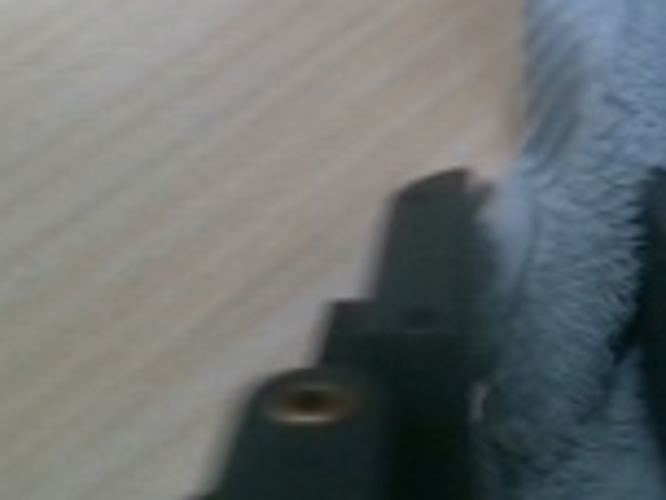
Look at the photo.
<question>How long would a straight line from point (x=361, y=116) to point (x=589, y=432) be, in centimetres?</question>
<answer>6.0 cm</answer>
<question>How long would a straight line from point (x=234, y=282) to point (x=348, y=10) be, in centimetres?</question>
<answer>4.7 cm</answer>
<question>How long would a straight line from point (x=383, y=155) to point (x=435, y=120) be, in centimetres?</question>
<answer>0.9 cm</answer>
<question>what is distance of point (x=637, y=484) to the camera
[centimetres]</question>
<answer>8.6 cm</answer>
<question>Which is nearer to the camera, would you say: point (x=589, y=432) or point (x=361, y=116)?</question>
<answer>point (x=589, y=432)</answer>
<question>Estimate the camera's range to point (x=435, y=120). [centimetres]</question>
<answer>13.2 cm</answer>
